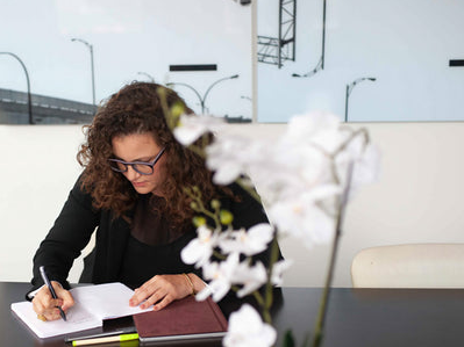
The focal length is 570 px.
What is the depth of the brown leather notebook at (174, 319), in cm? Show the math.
Endpoints: (133, 322), (224, 315)
True size ≈ 20.5 cm
Size in pixels = √((224 − 133)² + (322 − 315)²) = 91 px
Distance = focal length × true size ÷ size in pixels = 570 × 20.5 ÷ 91 = 128.4 cm
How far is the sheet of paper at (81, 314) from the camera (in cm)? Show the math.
Endpoints: (10, 306), (152, 309)
True size ≈ 34.6 cm
Size in pixels = √((152 − 10)² + (309 − 306)²) = 142 px
Distance = focal length × true size ÷ size in pixels = 570 × 34.6 ÷ 142 = 138.9 cm
